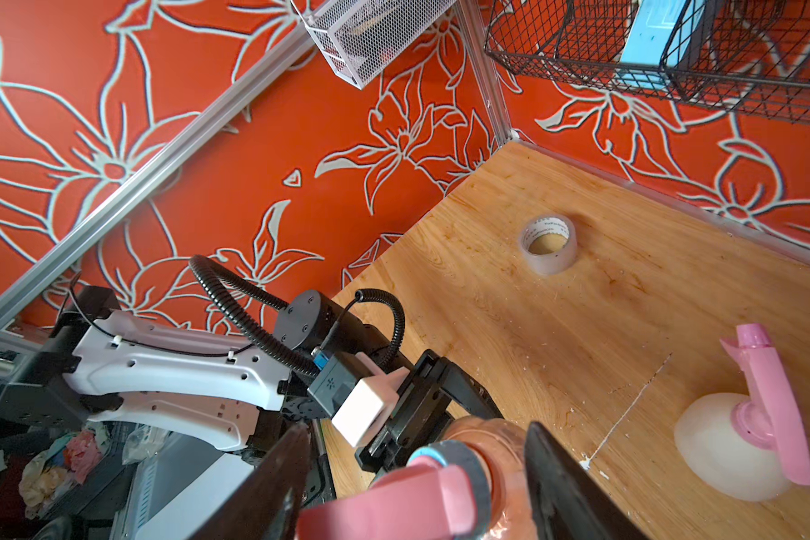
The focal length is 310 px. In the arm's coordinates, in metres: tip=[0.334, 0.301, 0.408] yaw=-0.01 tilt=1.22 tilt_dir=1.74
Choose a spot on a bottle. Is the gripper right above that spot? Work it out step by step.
Bottle: pixel (740, 436)
Where the gripper would land: (566, 523)
Gap right in the image ~ 0.155 m
Gap up in the image ~ 0.041 m
Image right, in the arm's axes = (cos(yaw), sin(yaw)) = (cos(-0.01), sin(-0.01)) = (1.000, -0.010)
Image up, in the arm's axes = (-sin(yaw), cos(yaw)) = (0.010, 1.000)
Move = gap right * image right + gap up * image up = 0.155 * (1.000, -0.010) + 0.041 * (0.010, 1.000) = (0.155, 0.039) m
New position = tip + move = (0.334, 0.301) + (0.155, 0.039) = (0.489, 0.340) m
Length of the move = sqrt(0.155**2 + 0.039**2) = 0.160 m
Lined up (within 0.02 m)? 0.160 >= 0.02, so no
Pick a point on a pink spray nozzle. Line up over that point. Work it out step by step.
Pink spray nozzle: pixel (767, 421)
Where the gripper would land: (566, 523)
Gap right in the image ~ 0.160 m
Gap up in the image ~ 0.040 m
Image right, in the arm's axes = (cos(yaw), sin(yaw)) = (cos(-0.01), sin(-0.01)) = (1.000, -0.010)
Image up, in the arm's axes = (-sin(yaw), cos(yaw)) = (0.010, 1.000)
Move = gap right * image right + gap up * image up = 0.160 * (1.000, -0.010) + 0.040 * (0.010, 1.000) = (0.160, 0.038) m
New position = tip + move = (0.334, 0.301) + (0.160, 0.038) = (0.494, 0.339) m
Length of the move = sqrt(0.160**2 + 0.038**2) = 0.164 m
Lined up before the move (within 0.02 m)? 0.164 >= 0.02, so no
